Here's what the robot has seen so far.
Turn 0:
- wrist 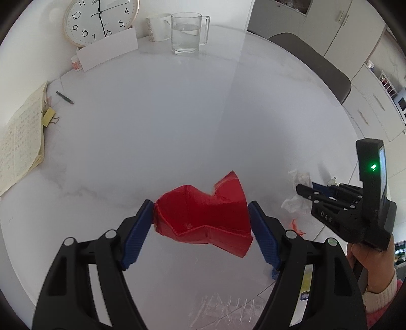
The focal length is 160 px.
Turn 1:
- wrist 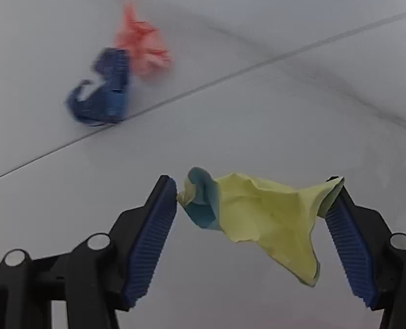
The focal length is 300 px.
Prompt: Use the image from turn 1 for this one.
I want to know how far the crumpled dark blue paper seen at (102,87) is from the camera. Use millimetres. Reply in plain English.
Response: 157 mm, roughly.

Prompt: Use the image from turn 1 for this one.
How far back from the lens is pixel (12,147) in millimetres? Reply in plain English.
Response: 173 mm.

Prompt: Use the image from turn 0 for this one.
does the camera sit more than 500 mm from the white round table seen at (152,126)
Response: No.

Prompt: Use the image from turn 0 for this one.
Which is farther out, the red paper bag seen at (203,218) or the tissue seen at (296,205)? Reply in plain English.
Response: I think the tissue.

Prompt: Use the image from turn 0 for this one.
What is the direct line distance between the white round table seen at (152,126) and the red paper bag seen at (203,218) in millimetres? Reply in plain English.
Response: 211 mm or so.

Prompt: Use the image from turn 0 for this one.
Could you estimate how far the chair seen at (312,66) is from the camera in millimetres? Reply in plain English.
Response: It's 433 mm away.

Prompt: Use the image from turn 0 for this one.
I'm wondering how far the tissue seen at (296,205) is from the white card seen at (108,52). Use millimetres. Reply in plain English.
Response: About 598 mm, straight-line.

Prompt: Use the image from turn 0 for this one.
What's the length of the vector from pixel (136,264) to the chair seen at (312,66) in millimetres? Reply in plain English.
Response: ~867 mm

